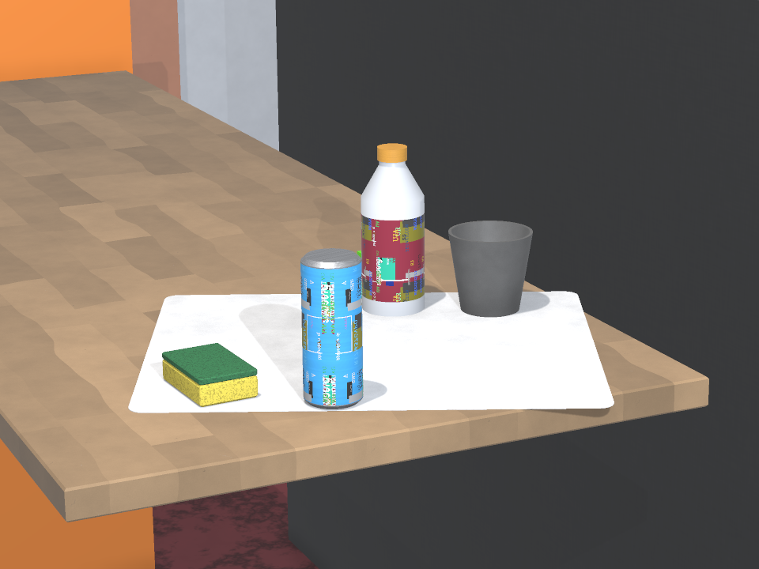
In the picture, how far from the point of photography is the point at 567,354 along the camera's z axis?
189.1cm

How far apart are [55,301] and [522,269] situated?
1.590 ft

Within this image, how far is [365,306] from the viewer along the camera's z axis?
202.3 cm

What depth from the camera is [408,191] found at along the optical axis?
1.983 m

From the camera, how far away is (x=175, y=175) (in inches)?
102.46

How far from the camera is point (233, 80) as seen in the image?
4721mm

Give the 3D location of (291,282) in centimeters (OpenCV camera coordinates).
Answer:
(-9.4, -0.2, 212.9)

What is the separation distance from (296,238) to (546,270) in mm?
484

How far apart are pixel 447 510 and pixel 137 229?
0.901m

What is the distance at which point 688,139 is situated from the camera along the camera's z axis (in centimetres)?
231.1

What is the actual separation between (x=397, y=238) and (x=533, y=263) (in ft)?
2.407

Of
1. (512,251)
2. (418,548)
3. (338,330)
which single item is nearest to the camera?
(338,330)

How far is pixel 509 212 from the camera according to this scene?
8.981 feet

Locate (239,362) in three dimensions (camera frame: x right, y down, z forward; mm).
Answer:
(-125, 70, 1795)

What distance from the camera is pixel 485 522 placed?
293.1 centimetres

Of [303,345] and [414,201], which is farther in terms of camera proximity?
[414,201]

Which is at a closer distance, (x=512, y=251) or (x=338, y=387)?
(x=338, y=387)
